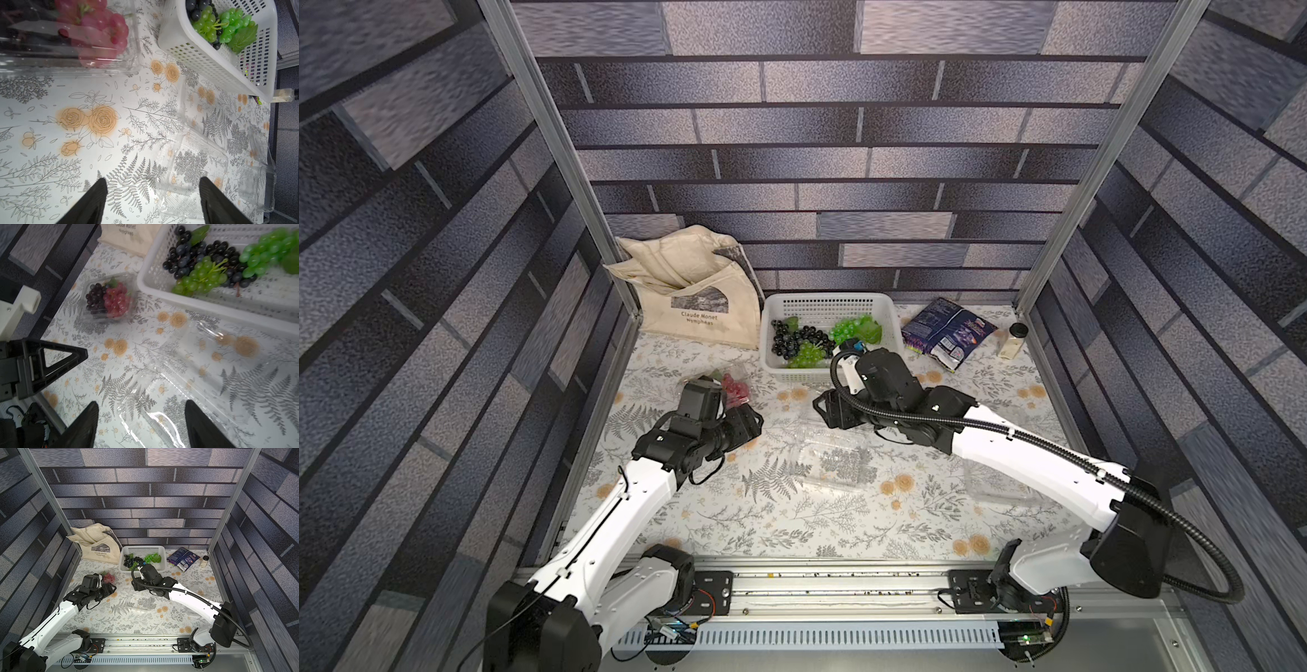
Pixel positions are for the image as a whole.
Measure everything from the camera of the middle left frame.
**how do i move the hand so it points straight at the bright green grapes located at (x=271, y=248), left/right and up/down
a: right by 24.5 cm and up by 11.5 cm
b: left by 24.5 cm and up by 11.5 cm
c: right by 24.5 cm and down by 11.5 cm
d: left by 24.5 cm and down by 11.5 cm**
a

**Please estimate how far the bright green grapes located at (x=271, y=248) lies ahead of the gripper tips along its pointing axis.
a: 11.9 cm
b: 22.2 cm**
b

